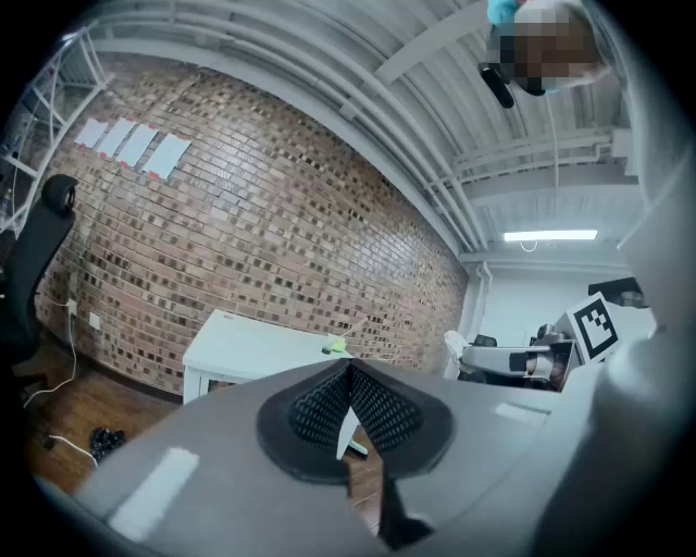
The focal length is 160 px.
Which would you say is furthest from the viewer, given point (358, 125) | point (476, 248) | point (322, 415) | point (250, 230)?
point (476, 248)

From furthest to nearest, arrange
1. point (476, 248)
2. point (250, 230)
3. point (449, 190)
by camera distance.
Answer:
point (476, 248) → point (449, 190) → point (250, 230)

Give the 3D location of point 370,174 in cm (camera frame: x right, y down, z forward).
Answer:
(23.7, -99.9, 143.2)

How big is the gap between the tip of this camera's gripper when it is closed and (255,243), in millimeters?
1037

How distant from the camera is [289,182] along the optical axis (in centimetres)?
102.2

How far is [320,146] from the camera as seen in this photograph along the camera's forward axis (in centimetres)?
112.6

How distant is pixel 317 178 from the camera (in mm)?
1135

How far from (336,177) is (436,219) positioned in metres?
1.715

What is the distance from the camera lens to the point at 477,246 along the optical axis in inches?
92.59

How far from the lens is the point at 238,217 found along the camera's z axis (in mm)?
863

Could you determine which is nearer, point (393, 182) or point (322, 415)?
point (322, 415)

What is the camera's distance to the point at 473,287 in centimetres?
302.1

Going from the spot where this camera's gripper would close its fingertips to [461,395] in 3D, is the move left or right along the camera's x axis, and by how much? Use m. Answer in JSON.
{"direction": "right", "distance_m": 0.042}

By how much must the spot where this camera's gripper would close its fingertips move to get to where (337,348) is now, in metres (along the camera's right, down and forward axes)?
(-0.057, 0.371, 0.812)

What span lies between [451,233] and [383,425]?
3.172 meters

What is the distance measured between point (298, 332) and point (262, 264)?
506 mm

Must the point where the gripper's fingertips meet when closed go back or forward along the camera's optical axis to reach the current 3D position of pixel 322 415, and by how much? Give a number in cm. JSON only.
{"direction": "back", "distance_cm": 4.0}

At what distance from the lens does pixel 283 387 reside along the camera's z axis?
0.064 metres

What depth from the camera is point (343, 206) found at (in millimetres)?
1275

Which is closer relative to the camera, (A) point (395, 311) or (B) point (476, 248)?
(A) point (395, 311)

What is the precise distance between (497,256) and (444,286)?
1190 mm

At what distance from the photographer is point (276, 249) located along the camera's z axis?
1.011 meters

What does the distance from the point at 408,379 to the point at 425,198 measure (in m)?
2.486

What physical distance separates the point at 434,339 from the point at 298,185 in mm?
2702

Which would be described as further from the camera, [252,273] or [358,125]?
[358,125]

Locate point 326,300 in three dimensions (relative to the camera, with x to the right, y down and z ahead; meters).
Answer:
(-0.146, 0.181, 1.233)

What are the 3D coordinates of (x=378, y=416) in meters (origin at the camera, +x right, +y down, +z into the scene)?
(0.018, 0.075, 0.071)
